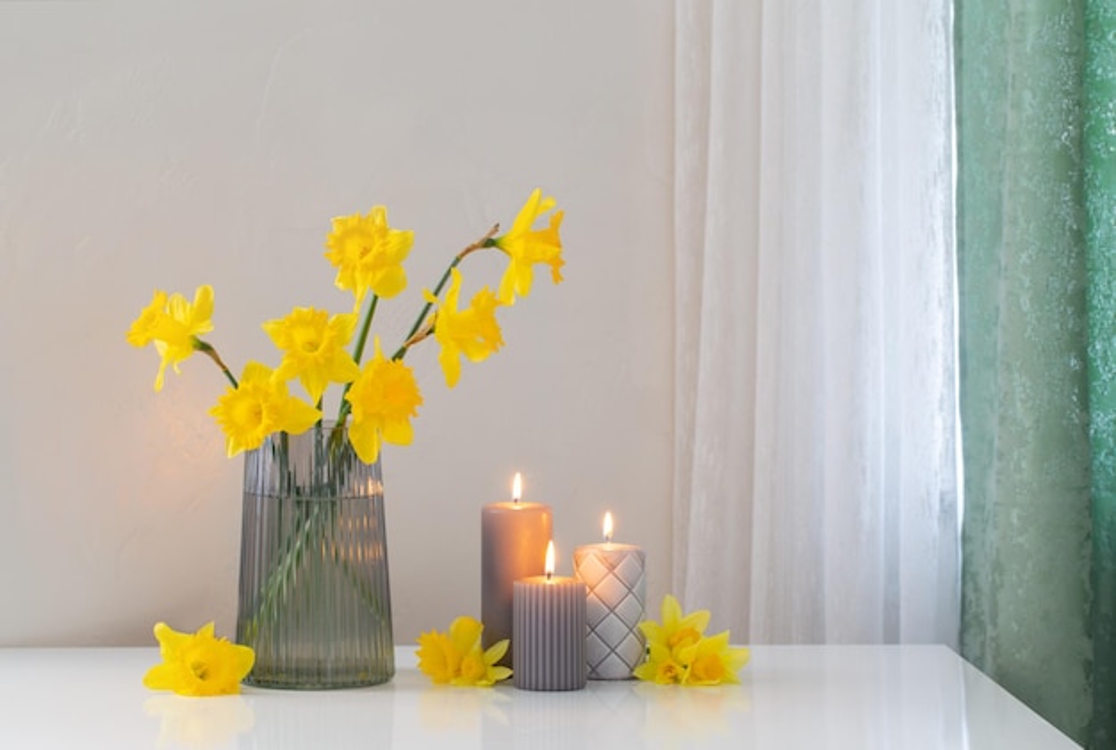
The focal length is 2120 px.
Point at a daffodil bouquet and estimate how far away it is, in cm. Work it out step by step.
Position in the image: (339, 455)
Edge pixels: (254, 683), (407, 230)
Apparent size = √((407 − 254)² + (683 − 230)²) = 478 px
Actual size ≈ 40.3 cm
Distance = focal length × actual size ÷ apparent size = 2120 × 40.3 ÷ 478 = 178.7 cm
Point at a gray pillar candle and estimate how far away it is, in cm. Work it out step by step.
Position in the image: (508, 560)
Edge pixels: (500, 661), (519, 476)
Apparent size = √((519 − 500)² + (661 − 476)²) = 186 px
Actual size ≈ 16.1 cm
Distance = focal length × actual size ÷ apparent size = 2120 × 16.1 ÷ 186 = 183.5 cm
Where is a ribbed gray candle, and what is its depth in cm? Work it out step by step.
Position in the image: (548, 633)
Edge pixels: (549, 578), (549, 688)
Apparent size = 688 − 578 = 110 px
Actual size ≈ 9.3 cm
Distance = focal length × actual size ÷ apparent size = 2120 × 9.3 ÷ 110 = 179.2 cm
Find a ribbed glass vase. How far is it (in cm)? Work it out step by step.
Position in the image: (312, 565)
Edge pixels: (305, 433), (323, 686)
Apparent size = √((323 − 305)² + (686 − 433)²) = 254 px
Actual size ≈ 21.5 cm
Distance = focal length × actual size ÷ apparent size = 2120 × 21.5 ÷ 254 = 179.4 cm
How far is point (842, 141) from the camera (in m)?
2.048
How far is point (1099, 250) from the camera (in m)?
1.859
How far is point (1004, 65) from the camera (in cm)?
191.5
